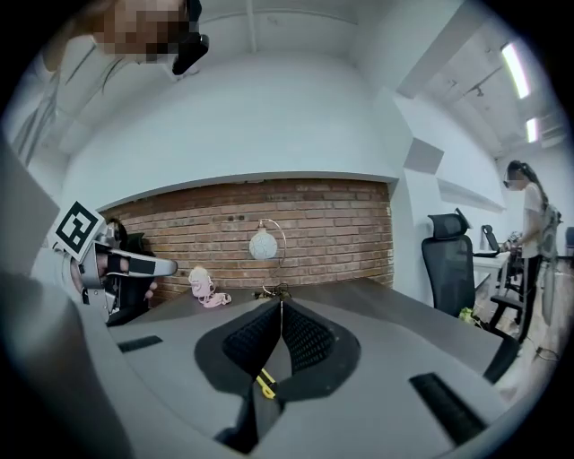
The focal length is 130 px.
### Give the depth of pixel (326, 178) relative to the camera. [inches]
Roughly 33.2in

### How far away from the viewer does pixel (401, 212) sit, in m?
Roughly 0.752m

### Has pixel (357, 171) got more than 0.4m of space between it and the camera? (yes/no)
Yes

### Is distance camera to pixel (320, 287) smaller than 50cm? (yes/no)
No

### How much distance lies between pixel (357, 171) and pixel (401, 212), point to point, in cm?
Roughly 42.5cm

